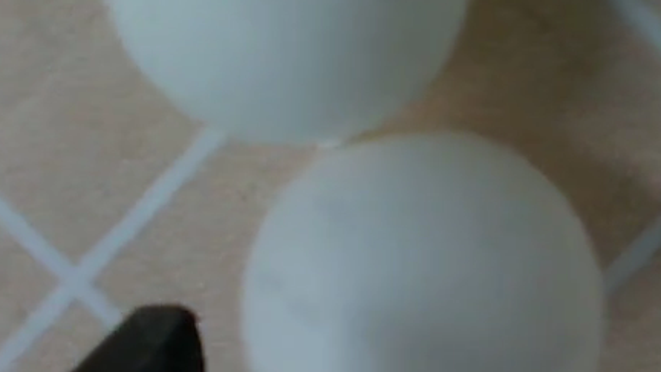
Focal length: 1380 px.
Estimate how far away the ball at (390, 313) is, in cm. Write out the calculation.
Real span ≈ 3.7 cm
Edges: (242, 313), (602, 313)
Apparent span = 602 - 242 = 360 px
Distance = focal length · real span / apparent span = 1380 · 3.7 / 360 = 14.2 cm
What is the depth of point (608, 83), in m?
0.160
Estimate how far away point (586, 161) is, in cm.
16.1
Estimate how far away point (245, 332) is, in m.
0.143
